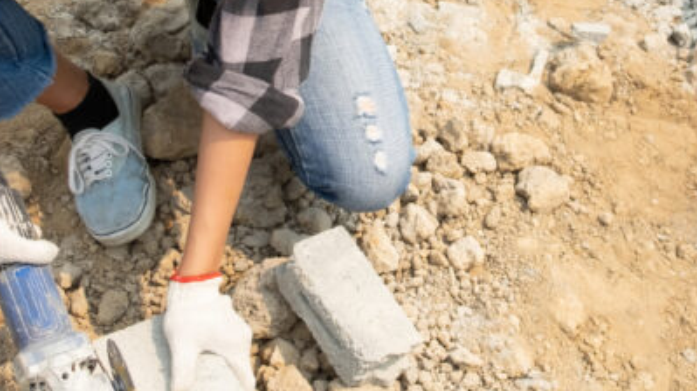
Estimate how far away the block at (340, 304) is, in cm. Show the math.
Edges: (300, 239), (395, 379)
Physical span ≈ 19.8 cm
Span in pixels = √((395 - 300)² + (379 - 239)²) = 169 px
Focal length ≈ 1340 px
Distance = focal length · physical span / span in pixels = 1340 · 19.8 / 169 = 157.0 cm
